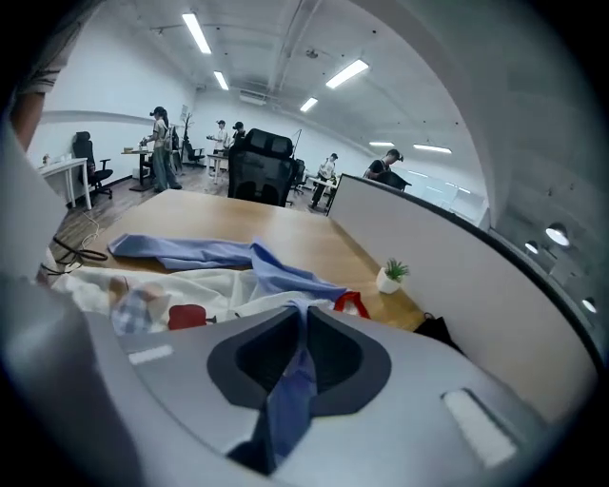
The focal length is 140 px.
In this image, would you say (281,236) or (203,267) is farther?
(281,236)

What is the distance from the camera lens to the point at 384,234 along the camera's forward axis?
45.0 centimetres

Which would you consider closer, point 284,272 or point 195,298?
point 195,298

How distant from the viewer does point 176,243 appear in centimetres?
24.1

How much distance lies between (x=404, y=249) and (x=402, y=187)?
92.7 centimetres

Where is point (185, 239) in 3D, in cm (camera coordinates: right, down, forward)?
(-25.8, 0.2, 25.9)

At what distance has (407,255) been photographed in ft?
1.198

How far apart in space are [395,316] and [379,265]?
0.207 meters

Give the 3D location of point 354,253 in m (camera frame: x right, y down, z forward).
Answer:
(0.171, 0.052, 0.481)

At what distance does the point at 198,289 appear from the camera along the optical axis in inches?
6.99

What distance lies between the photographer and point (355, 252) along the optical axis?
0.492 m

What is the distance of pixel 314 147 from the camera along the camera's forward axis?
4.844m

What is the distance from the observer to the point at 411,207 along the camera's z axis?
367 millimetres

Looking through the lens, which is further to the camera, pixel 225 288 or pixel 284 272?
pixel 284 272

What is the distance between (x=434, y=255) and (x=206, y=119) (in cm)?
638.8

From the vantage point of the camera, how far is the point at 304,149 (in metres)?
4.787

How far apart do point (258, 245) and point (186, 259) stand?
14.0cm

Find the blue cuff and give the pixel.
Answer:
(291, 390)
